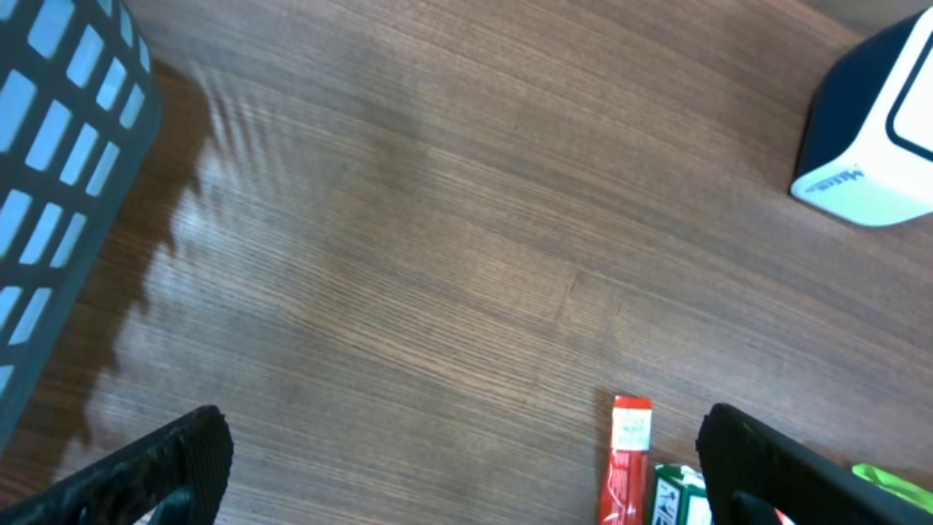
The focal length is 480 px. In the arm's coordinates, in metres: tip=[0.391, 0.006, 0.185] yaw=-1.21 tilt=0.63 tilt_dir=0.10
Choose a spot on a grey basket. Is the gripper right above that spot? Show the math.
Grey basket: pixel (79, 94)
Going straight down, the gripper lands at: (405, 366)
Error right in the picture ≈ -0.140 m
Error up in the picture ≈ 0.115 m
Picture right, in the arm's axes = (cos(yaw), sin(yaw)) = (cos(-1.21), sin(-1.21)) = (0.353, -0.936)
Picture up, in the arm's axes = (-sin(yaw), cos(yaw)) = (0.936, 0.353)
Move = error right * picture right + error up * picture up = -0.140 * (0.353, -0.936) + 0.115 * (0.936, 0.353) = (0.058, 0.172) m
Goal = tip + move = (0.391, 0.006) + (0.058, 0.172) = (0.449, 0.178) m
Distance to move = sqrt(0.058^2 + 0.172^2) = 0.182 m
Lined up (within 0.02 m)? 0.182 >= 0.02, so no
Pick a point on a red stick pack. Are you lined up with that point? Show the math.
Red stick pack: pixel (627, 471)
Going straight down, the gripper lands at: (405, 366)
Error right in the picture ≈ 0.142 m
Error up in the picture ≈ -0.066 m
Picture right, in the arm's axes = (cos(yaw), sin(yaw)) = (cos(-1.21), sin(-1.21)) = (0.353, -0.936)
Picture up, in the arm's axes = (-sin(yaw), cos(yaw)) = (0.936, 0.353)
Move = error right * picture right + error up * picture up = 0.142 * (0.353, -0.936) + (-0.066) * (0.936, 0.353) = (-0.012, -0.156) m
Goal = tip + move = (0.391, 0.006) + (-0.012, -0.156) = (0.379, -0.150) m
Distance to move = sqrt((-0.012)^2 + (-0.156)^2) = 0.156 m
Lined up (within 0.02 m)? 0.156 >= 0.02, so no
